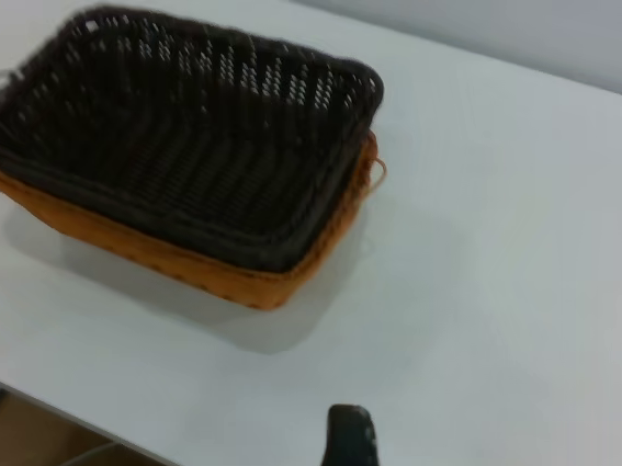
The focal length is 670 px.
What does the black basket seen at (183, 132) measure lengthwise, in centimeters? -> Approximately 29.7 cm.
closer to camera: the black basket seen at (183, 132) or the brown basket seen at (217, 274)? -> The brown basket.
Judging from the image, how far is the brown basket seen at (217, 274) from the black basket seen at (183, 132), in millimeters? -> Approximately 202 mm.
